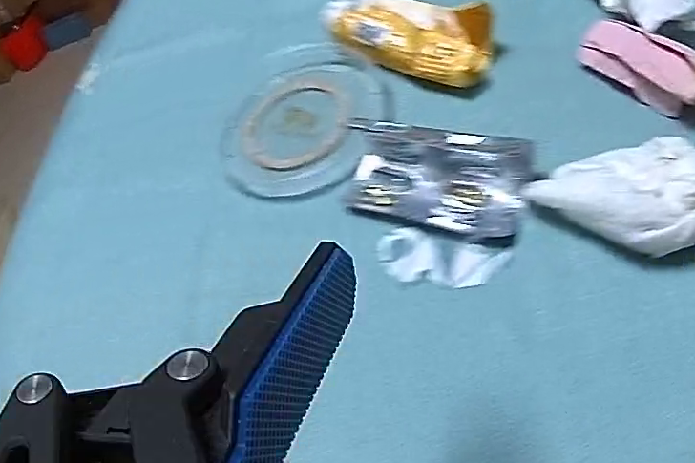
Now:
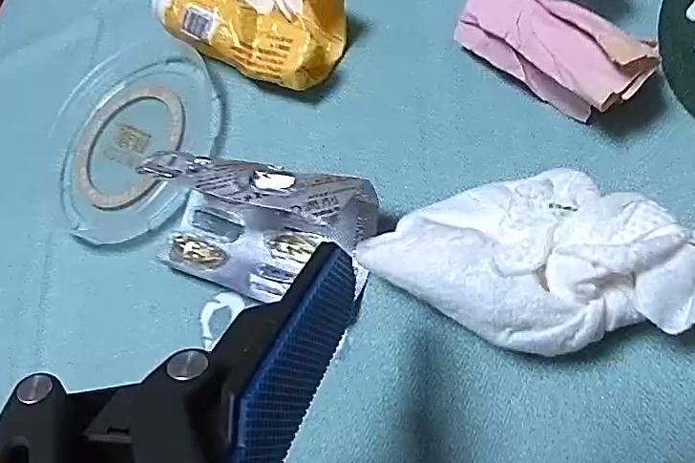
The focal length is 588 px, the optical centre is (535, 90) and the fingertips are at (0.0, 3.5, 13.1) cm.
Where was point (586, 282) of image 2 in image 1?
[690, 195]
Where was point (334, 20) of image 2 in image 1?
[483, 40]
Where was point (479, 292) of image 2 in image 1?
[622, 203]
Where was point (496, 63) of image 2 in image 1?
[611, 75]
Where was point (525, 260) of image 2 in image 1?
[649, 185]
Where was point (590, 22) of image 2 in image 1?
[680, 47]
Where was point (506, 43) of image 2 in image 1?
[620, 60]
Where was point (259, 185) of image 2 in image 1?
[449, 142]
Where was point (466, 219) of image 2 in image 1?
[602, 167]
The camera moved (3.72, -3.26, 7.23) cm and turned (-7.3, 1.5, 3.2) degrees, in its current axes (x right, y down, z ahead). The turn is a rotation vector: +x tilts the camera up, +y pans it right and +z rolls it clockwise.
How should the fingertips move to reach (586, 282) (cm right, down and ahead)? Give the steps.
In image 1: (690, 195)
Lens distortion: small
With the camera's turn undone = (690, 195) rotated by (7.3, -1.5, -3.2) degrees = (675, 110)
Disparity in y = 110 - 282 = -172 px
Pixels from centre = 110 - 90 = 20 px
Depth = (focal length * move down - pixels from centre * move ahead) / disparity = (588 * (-3.26) - 20 * 7.23) / (-172) = (-1916.88 - 144.6) / (-172) = -2061.48 / (-172) = 12.0 cm
Right of the camera ~ 1.1 cm
Down from the camera ~ 4.1 cm
From the fingertips = (right, down, depth) - fingertips = (1.1, 4.1, 12.0) - (0.0, 3.5, 13.1) = (1.1, 0.6, -1.1) cm
If I closed now, would that point be between the fingertips? yes
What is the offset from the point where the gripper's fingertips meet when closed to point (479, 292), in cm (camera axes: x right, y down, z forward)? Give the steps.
In image 1: (622, 203)
Lens distortion: small
With the camera's turn undone = (622, 203) rotated by (7.3, -1.5, -3.2) degrees = (609, 122)
Disparity in y = 122 - 292 = -170 px
Pixels from centre = 122 - 90 = 32 px
Depth = (focal length * move down - pixels from centre * move ahead) / disparity = (588 * (-3.26) - 32 * 7.23) / (-170) = (-1916.88 - 231.36) / (-170) = -2148.24 / (-170) = 12.6 cm
Right of the camera ~ -1.3 cm
Down from the camera ~ 4.5 cm
From the fingertips = (right, down, depth) - fingertips = (-1.3, 4.5, 12.6) - (0.0, 3.5, 13.1) = (-1.3, 1.0, -0.5) cm
If I closed now, would that point be between the fingertips? yes
